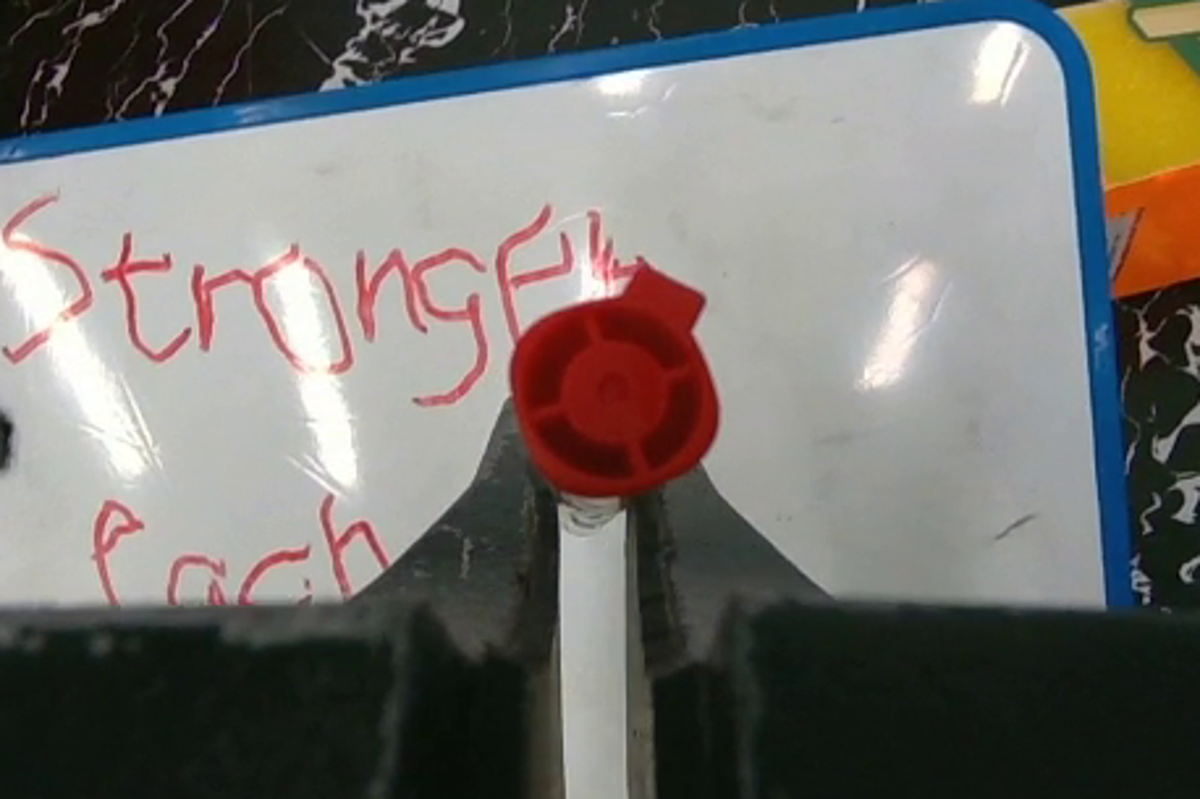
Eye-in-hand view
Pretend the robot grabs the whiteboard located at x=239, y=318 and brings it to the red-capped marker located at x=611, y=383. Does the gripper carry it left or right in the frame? Right
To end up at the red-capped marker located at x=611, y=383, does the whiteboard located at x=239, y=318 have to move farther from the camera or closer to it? Closer
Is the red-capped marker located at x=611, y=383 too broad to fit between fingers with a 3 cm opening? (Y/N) N
